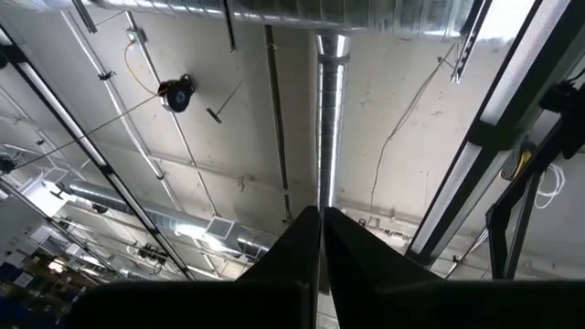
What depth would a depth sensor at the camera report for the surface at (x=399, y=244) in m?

2.83

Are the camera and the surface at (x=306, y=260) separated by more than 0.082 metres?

no

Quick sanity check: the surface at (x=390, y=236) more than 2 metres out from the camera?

yes

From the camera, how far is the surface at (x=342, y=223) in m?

0.09

